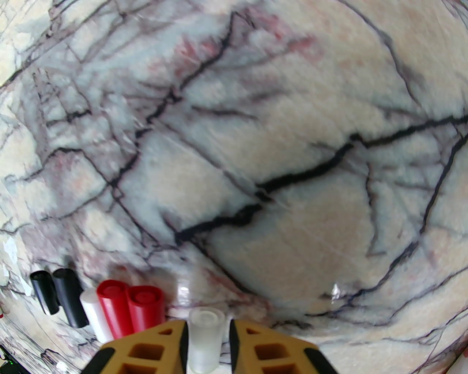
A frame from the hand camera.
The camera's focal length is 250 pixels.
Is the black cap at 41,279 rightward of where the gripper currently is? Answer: no
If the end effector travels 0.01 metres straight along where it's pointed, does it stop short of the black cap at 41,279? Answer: yes
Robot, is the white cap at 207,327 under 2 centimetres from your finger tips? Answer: yes
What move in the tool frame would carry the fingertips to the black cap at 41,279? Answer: left: 0.115 metres, then down: 0.025 metres, then forward: 0.025 metres
